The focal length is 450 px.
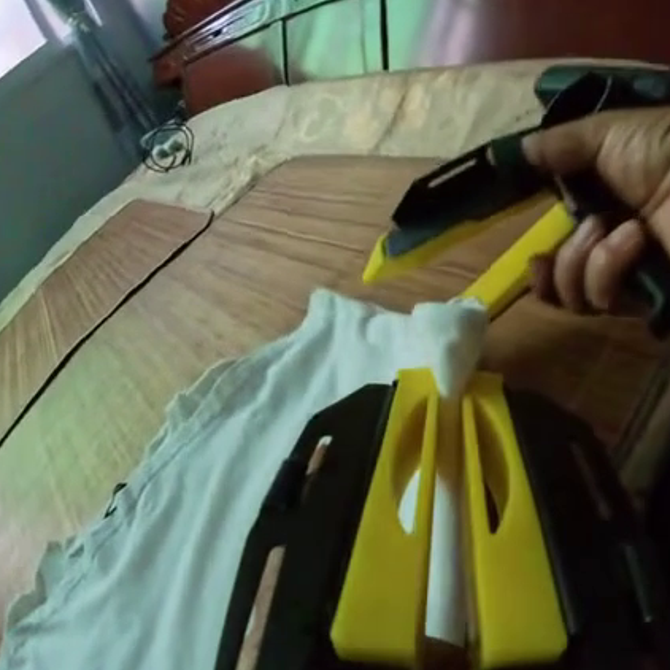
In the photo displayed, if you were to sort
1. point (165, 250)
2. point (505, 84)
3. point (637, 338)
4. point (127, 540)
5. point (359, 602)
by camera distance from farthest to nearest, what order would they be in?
point (165, 250) → point (505, 84) → point (127, 540) → point (637, 338) → point (359, 602)

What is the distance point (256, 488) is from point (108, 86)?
2551 millimetres

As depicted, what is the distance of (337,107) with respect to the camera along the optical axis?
2.989ft

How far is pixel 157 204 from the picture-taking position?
121.6 centimetres

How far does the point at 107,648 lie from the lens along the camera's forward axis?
33.0cm

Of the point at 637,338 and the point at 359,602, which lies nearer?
the point at 359,602

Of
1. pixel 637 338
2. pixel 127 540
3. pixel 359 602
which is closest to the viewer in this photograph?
pixel 359 602

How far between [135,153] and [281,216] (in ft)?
6.538

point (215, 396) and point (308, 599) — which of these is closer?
point (308, 599)

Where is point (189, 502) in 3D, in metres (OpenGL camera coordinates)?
(-0.143, -0.152, -0.403)

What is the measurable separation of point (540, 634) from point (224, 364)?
0.453 m

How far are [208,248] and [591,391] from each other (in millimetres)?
700

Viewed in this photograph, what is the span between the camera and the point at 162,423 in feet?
1.726

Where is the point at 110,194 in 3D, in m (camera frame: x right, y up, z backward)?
(-0.885, 0.544, -1.638)

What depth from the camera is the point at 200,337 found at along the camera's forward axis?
2.020 feet

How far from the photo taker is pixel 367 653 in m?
0.057

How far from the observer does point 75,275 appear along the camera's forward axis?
115.6 cm

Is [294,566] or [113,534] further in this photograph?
[113,534]

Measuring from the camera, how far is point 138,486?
0.439 metres

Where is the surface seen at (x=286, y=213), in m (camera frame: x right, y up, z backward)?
(-0.086, 0.205, -0.761)

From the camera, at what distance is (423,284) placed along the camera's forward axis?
0.468 m

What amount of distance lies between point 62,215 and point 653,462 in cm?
270.2

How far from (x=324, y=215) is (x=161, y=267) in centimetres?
36.9
